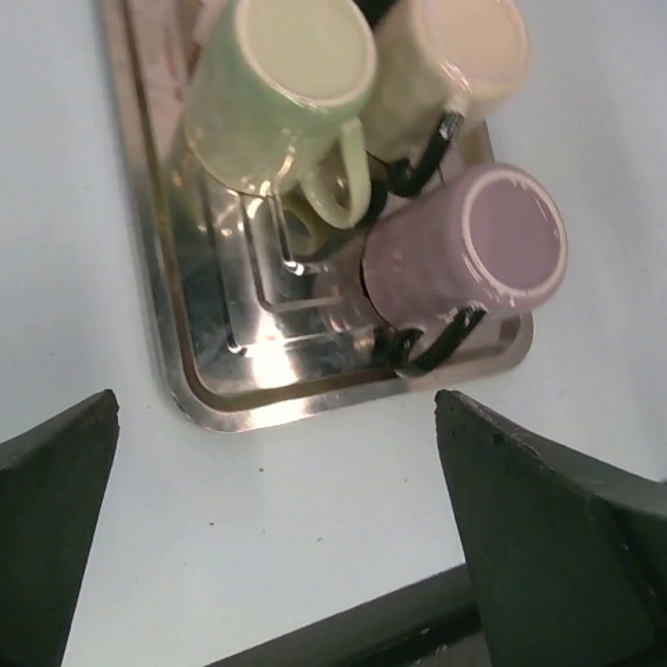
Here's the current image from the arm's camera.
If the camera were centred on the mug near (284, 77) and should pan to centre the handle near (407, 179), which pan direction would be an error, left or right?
Left

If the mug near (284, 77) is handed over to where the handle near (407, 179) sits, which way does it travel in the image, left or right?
Right

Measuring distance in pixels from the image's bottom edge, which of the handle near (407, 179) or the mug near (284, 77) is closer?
The handle

